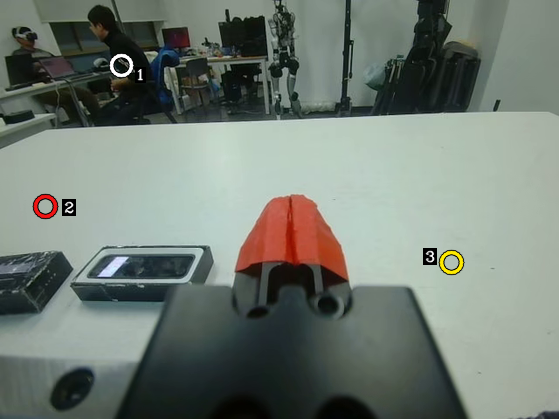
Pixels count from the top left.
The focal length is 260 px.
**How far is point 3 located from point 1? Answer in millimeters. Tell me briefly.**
Somewhere around 2997 millimeters.

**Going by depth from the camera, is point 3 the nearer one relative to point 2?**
yes

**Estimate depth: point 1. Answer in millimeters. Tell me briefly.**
The camera is 2290 millimeters from point 1.

